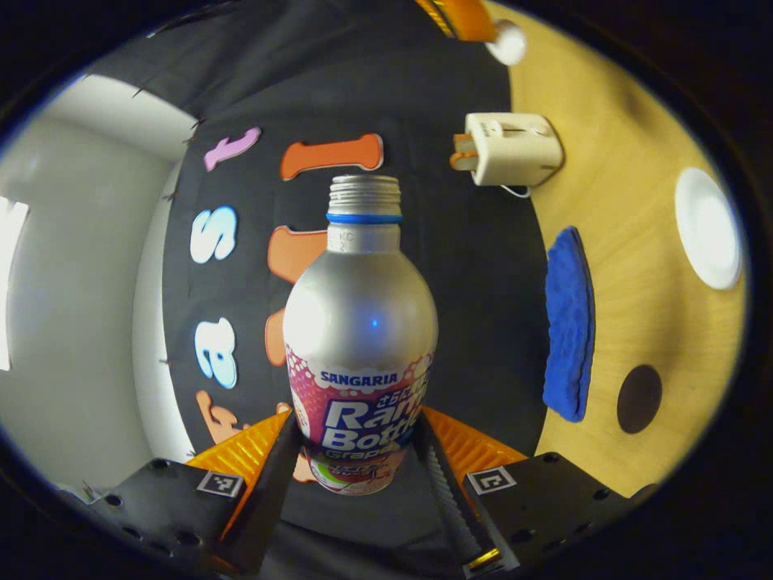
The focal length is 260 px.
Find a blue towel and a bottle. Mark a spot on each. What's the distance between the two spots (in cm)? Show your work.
Blue towel: at (569, 289), depth ≈ 30.4 cm
Bottle: at (359, 328), depth ≈ 7.6 cm
Difference in the image plane ≈ 34.3 cm
Depth difference = 30.4 − 7.6 = 22.8 cm
Straight-line distance = √(difference in the image plane² + depth difference²) = √(34.3² + 22.8²) = 41.2 cm
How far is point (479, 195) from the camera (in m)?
0.494
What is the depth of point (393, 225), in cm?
8.4
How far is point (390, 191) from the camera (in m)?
0.080
